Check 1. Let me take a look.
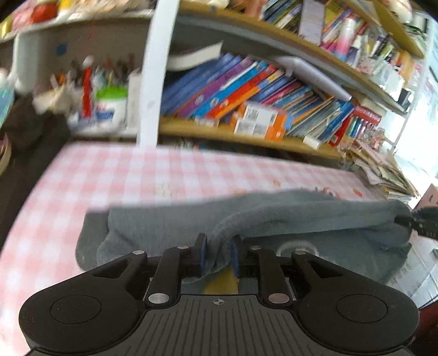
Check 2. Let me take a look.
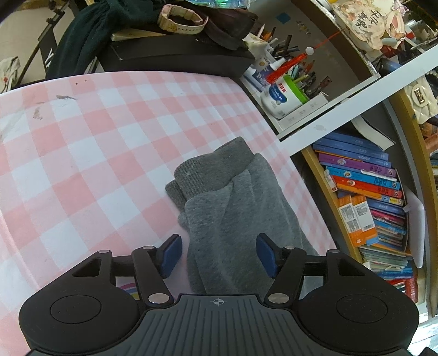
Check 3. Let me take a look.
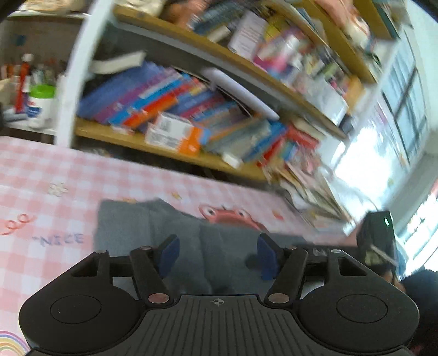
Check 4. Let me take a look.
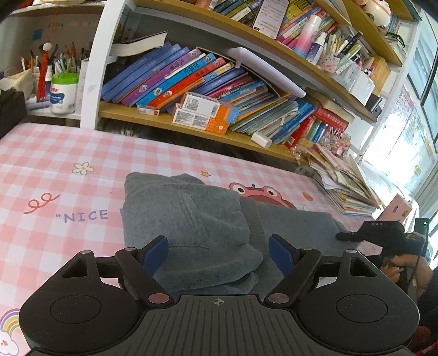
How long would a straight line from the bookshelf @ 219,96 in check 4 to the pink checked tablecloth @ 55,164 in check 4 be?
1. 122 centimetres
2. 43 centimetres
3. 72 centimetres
2.
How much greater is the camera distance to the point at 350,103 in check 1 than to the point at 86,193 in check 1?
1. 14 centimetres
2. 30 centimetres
2.
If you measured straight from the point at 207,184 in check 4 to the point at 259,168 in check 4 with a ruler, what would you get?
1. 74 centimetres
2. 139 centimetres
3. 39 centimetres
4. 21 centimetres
4.
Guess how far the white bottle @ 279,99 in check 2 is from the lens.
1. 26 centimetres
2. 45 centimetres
2.
